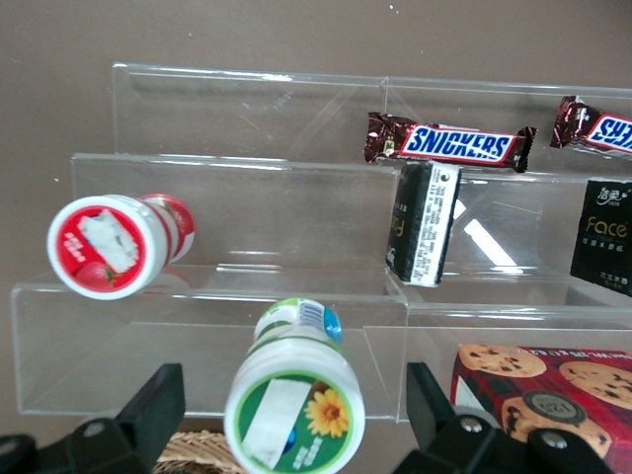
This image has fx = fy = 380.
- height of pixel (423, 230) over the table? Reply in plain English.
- Its height is 13.8 cm.
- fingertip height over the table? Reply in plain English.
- The drop is 22.0 cm.
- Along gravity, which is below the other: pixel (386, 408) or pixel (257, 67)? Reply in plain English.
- It's pixel (257, 67).
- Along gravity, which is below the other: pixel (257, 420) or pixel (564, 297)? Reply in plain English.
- It's pixel (564, 297).
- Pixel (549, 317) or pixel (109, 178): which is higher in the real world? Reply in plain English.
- It's pixel (549, 317).
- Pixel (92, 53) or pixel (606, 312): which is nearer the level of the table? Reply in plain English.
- Pixel (92, 53) is lower.
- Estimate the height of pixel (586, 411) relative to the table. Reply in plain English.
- Its height is 21.6 cm.
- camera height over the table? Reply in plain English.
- It's 36.6 cm up.
